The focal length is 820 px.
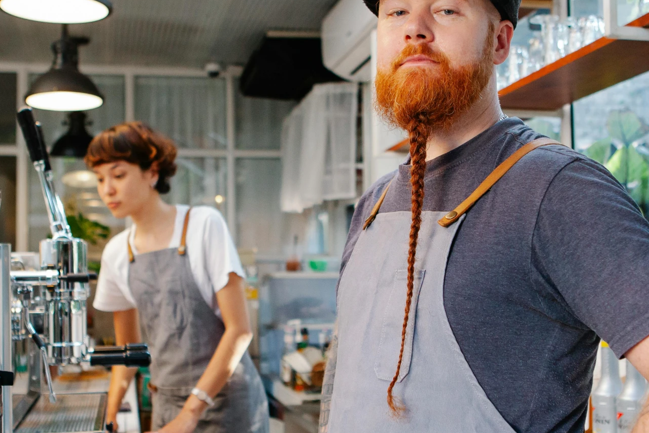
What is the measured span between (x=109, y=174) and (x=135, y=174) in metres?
0.07

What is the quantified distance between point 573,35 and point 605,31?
1.31 ft

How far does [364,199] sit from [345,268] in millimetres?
153

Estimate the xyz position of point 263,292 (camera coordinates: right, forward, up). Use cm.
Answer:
(-37, 504, -47)

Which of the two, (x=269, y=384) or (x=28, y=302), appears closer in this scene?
(x=28, y=302)

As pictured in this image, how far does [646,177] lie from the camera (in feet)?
7.48

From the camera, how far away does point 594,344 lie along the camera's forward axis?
949mm

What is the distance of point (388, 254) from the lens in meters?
1.07

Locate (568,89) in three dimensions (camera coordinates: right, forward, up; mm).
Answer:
(674, 2278, 349)

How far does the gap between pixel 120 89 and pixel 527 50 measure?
4.39m

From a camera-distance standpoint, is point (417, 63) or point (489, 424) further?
point (417, 63)

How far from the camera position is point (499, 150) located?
1.04m

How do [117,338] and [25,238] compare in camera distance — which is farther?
[25,238]

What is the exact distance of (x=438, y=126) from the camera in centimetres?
107

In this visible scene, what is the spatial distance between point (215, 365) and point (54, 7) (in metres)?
1.29

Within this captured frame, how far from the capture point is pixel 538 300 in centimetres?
91

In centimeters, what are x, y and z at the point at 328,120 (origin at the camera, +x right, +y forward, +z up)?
(2, 474, 55)

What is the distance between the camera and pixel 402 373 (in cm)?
97

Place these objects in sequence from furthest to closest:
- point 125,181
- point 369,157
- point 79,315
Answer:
1. point 369,157
2. point 125,181
3. point 79,315

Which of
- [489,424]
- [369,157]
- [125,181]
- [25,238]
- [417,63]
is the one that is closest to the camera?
[489,424]

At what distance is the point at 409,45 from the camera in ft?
3.55

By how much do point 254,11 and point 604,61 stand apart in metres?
3.28

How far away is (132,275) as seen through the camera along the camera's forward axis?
7.92ft
